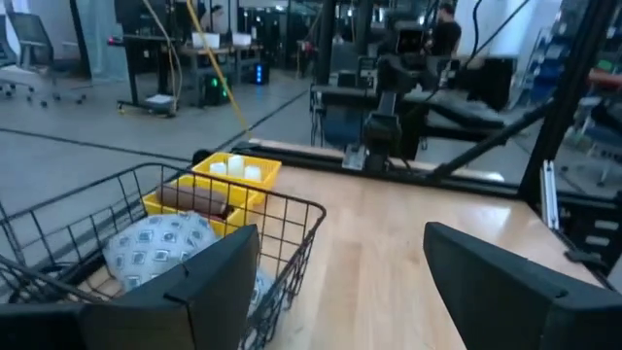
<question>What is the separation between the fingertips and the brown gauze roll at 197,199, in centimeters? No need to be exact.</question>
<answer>Approx. 45cm</answer>
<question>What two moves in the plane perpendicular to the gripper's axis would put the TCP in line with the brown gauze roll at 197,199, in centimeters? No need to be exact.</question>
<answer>20cm left, then 15cm down</answer>
